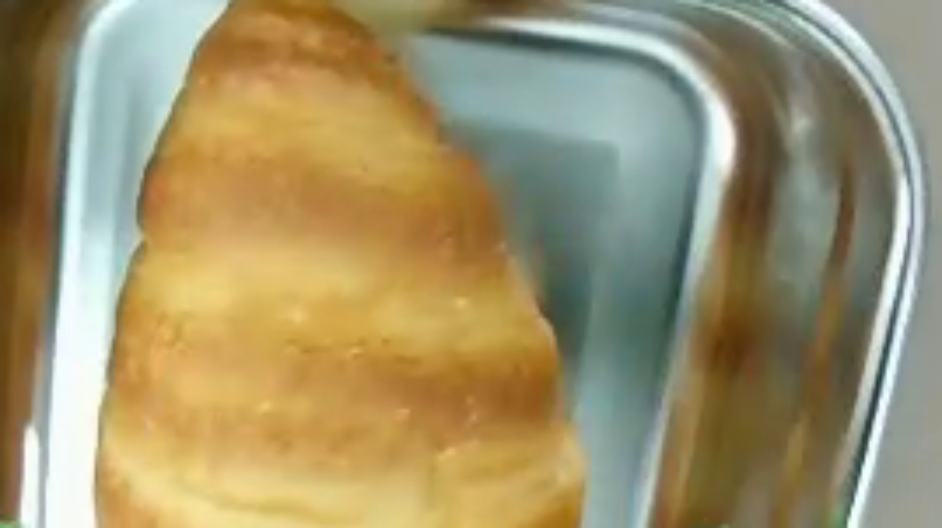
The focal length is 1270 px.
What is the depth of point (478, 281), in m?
0.160
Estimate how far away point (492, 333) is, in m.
0.160
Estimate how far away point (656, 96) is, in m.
0.184
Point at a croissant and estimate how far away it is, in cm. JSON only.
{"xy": [337, 417], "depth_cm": 15.2}
